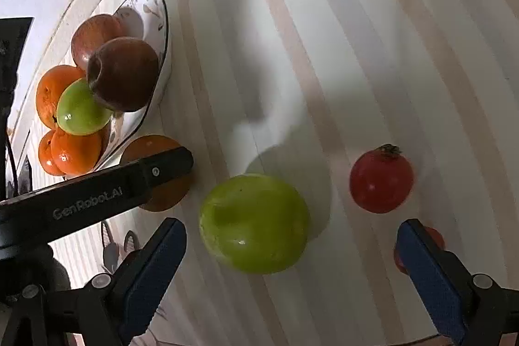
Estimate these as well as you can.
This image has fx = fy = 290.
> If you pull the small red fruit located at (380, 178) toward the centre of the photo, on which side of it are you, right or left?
left
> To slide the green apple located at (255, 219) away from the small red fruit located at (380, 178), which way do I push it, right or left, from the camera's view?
left
